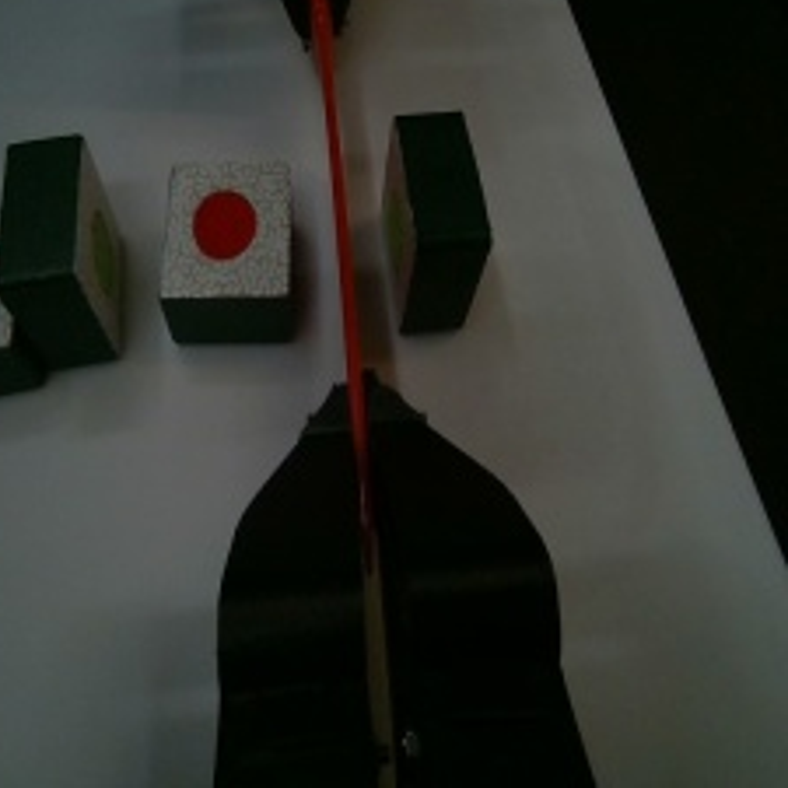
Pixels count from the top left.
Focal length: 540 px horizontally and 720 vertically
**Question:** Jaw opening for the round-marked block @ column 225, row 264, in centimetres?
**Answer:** roughly 3.3 cm

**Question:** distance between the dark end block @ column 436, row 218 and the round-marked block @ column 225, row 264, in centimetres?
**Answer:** The distance is about 5.7 cm.

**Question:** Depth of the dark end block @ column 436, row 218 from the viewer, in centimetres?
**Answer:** The dark end block @ column 436, row 218 sits about 13.8 cm away.

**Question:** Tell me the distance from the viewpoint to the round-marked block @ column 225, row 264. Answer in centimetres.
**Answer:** Around 14.7 cm.

